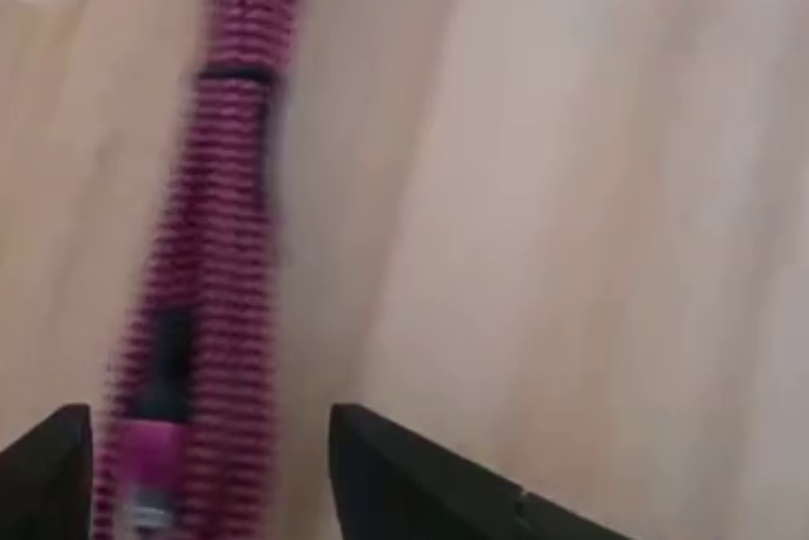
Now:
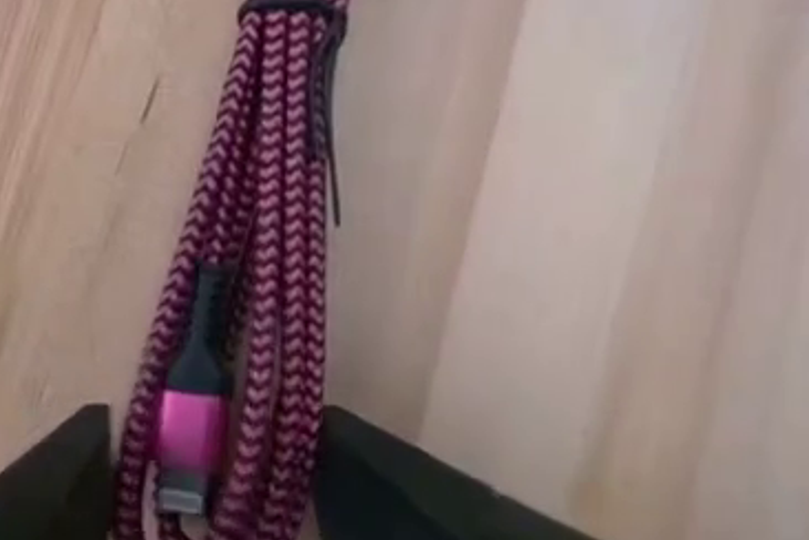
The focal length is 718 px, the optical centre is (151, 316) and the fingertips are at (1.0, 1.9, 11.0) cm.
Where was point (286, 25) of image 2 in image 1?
[236, 91]
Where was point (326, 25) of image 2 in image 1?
[271, 90]
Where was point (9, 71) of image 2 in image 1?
out of view
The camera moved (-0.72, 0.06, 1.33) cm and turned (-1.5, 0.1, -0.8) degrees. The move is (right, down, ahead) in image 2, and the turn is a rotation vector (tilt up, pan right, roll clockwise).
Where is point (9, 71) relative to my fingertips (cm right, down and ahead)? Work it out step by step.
Match in image 1: out of view, so can't triangulate
Estimated depth ≈ 12.2 cm
Right of the camera = (x - centre x) * depth / focal length = (9 - 151) * 12.2 / 718 = -2.4 cm
Down from the camera = (y - centre y) * depth / focal length = (71 - 316) * 12.2 / 718 = -4.2 cm
From the fingertips = (right, down, depth) - fingertips = (-2.4, -4.2, 12.2) - (1.0, 1.9, 11.0) = (-3.4, -6.1, 1.2) cm
If I closed now, would that point be between the fingertips? no
